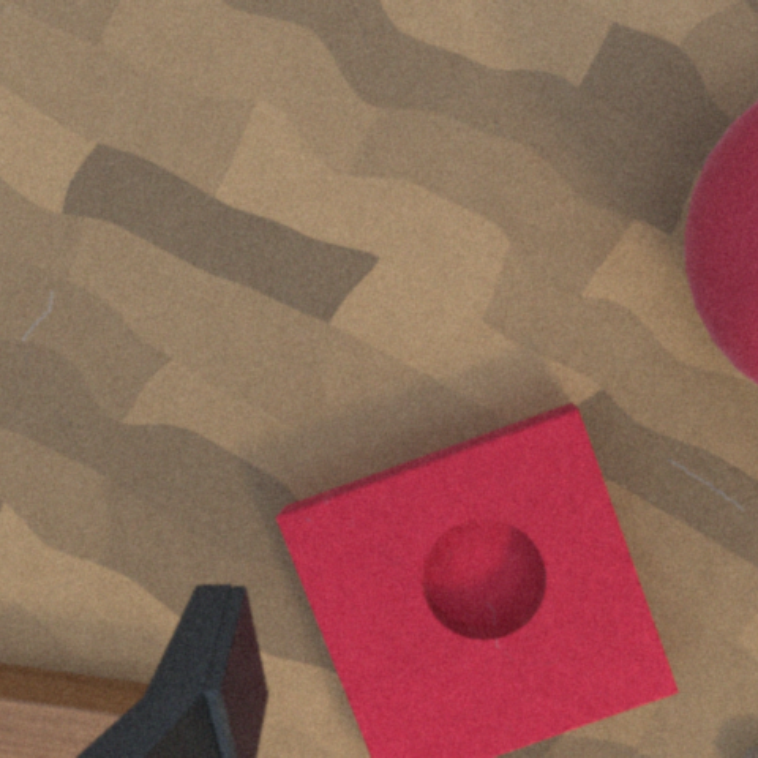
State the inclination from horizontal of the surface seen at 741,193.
Around 63°.
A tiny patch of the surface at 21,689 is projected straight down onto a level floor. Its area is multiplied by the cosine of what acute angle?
Around 90°.
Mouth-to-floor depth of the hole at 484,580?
Around 8 millimeters.
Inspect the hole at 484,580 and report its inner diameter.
Around 28 millimeters.
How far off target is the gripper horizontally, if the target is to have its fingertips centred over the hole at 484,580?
Around 20 millimeters.
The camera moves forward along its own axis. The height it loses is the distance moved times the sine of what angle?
Around 82°.
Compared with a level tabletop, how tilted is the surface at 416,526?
Around 0°.
